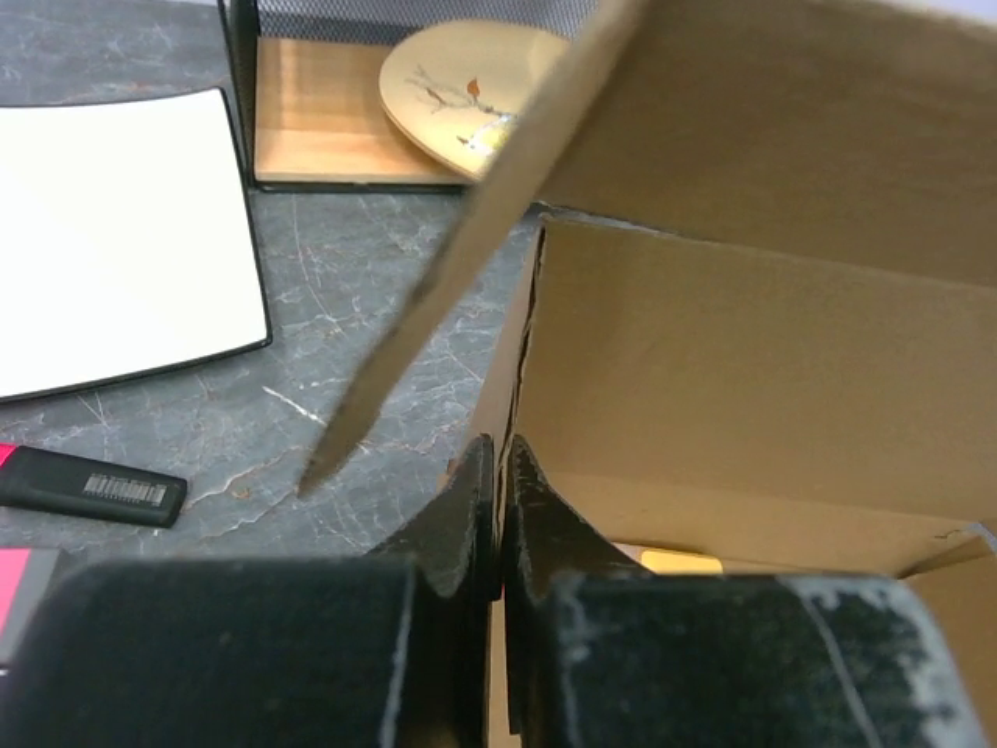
measured fingertip distance to the box at (x=745, y=359) - 8.2 centimetres.
L/R of the marker at (x=39, y=479) w.r.t. gripper - Left.
the marker at (x=39, y=479) distance along gripper axis - 5.3 centimetres.
